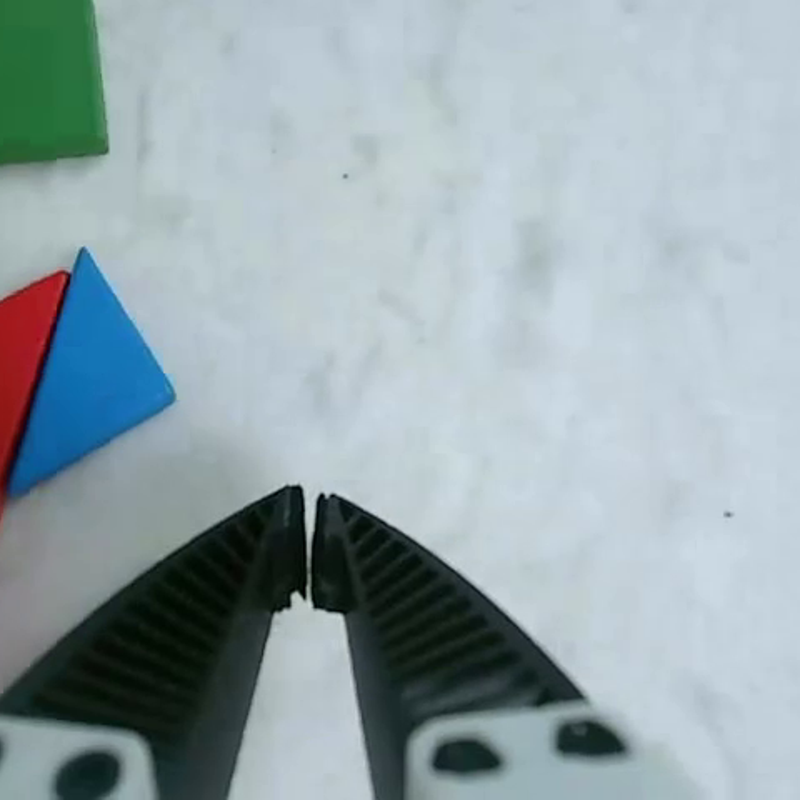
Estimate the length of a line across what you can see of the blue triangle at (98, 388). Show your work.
True size ≈ 3.0 cm
Opposite edges: (44, 372), (163, 408)
Size in the image = sqrt((163 - 44)^2 + (408 - 372)^2) = 124 px
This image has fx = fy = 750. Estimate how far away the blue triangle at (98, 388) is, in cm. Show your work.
Distance = focal length * true size / size in the image = 750 * 3.0 / 124 = 18.1 cm
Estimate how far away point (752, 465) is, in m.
0.23
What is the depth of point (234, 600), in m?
0.11
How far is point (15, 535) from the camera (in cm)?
19.1
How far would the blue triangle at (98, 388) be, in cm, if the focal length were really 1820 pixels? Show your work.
Distance = focal length * true size / size in the image = 1820 * 3.0 / 124 = 44.0 cm
